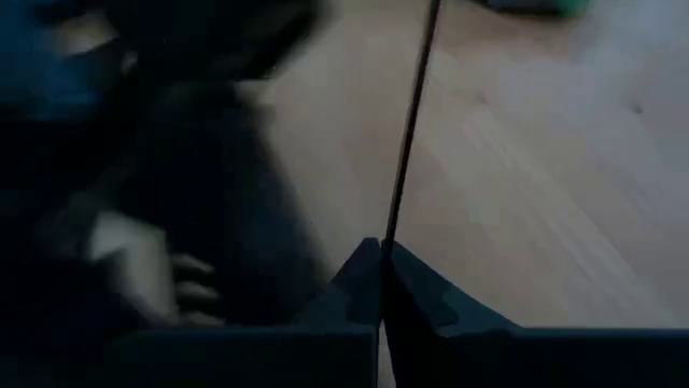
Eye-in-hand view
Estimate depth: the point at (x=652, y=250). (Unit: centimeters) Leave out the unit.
14.3
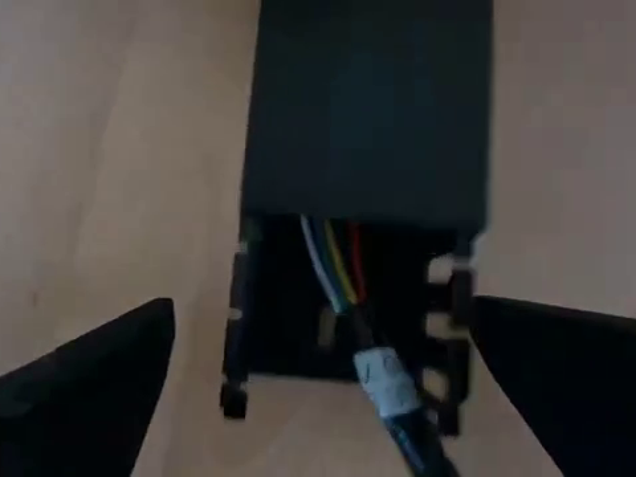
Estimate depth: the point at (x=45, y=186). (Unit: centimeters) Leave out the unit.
13.3
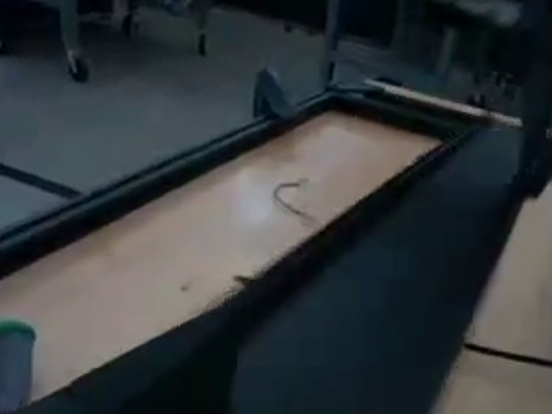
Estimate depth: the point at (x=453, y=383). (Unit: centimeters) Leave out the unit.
31.8
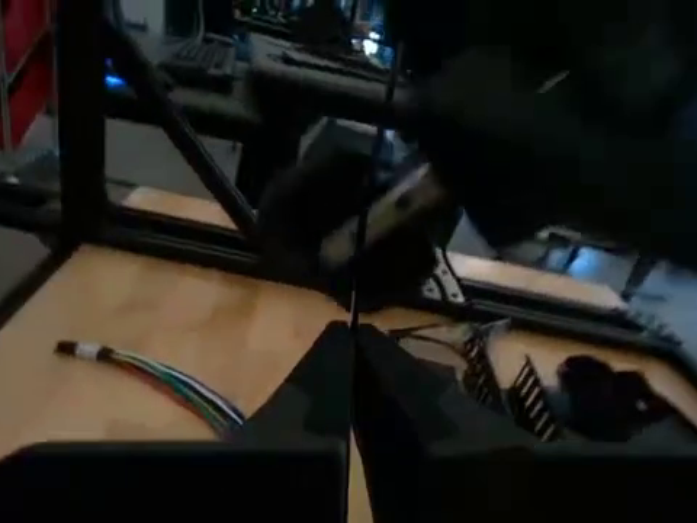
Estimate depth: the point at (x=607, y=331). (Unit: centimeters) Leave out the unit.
60.1
